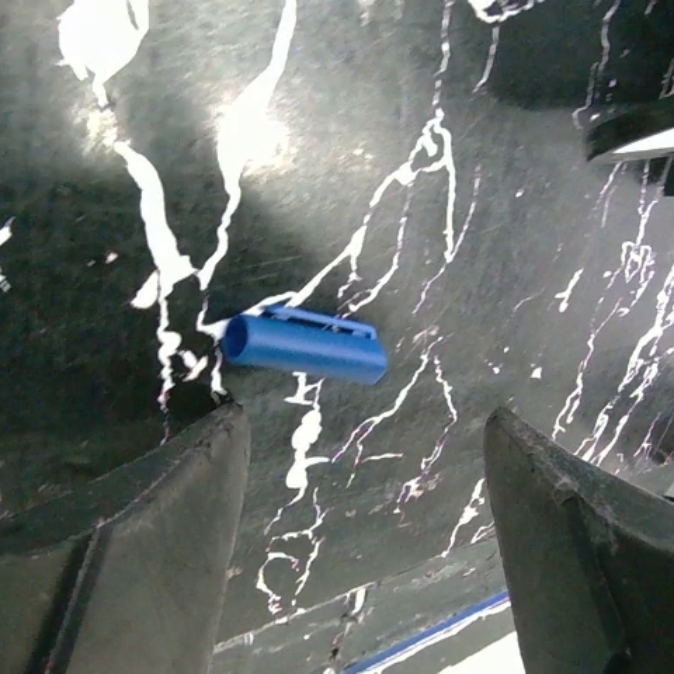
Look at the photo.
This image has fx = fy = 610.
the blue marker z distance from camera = 14cm
